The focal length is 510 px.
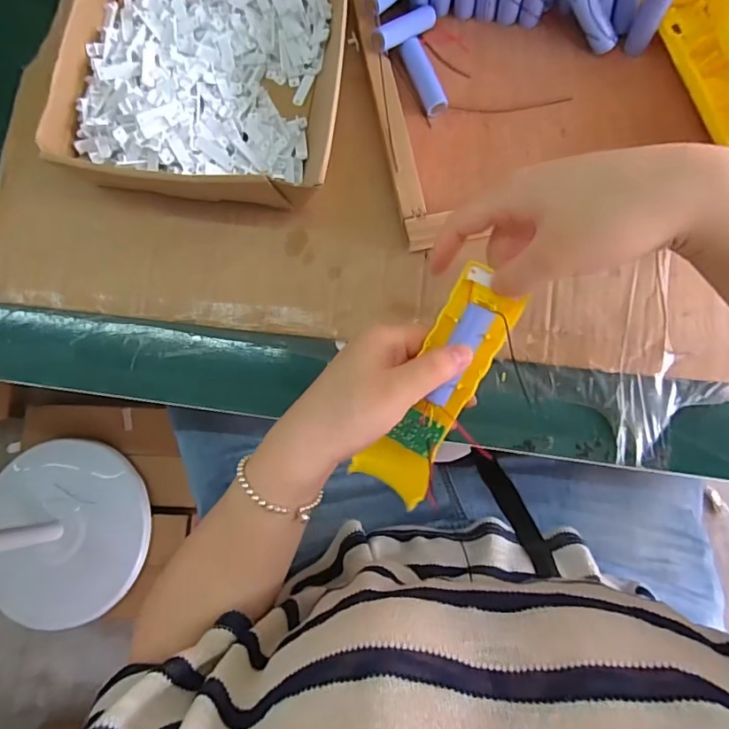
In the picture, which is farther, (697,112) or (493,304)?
(697,112)

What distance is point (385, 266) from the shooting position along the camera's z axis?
0.407 metres

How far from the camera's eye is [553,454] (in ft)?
1.348

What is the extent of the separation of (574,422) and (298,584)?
0.264 meters

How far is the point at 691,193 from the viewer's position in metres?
0.234

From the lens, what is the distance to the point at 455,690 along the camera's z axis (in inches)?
9.54

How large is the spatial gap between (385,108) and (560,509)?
40.3 cm

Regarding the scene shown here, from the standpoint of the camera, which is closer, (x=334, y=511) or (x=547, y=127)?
(x=547, y=127)

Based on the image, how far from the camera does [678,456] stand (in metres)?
0.410

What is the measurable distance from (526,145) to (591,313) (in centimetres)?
14.4

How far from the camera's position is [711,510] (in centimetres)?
113.2

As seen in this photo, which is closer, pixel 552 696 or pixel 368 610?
pixel 552 696

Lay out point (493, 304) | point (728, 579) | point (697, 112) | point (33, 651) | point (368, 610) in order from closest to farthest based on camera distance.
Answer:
point (368, 610) → point (493, 304) → point (697, 112) → point (33, 651) → point (728, 579)

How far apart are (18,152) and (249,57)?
227 mm

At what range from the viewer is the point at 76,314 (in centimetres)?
41.8

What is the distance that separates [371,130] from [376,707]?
401 millimetres

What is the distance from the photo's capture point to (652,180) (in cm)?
23.9

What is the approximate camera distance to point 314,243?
414 mm

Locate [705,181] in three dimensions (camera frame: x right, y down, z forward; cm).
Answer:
(14.9, -8.1, 23.0)

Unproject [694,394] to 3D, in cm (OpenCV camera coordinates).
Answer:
(25.1, 2.2, 41.1)

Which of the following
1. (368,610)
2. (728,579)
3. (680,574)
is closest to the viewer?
(368,610)

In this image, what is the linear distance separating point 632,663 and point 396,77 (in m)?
0.425

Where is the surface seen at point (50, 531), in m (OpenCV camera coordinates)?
(-0.607, 0.320, 0.949)
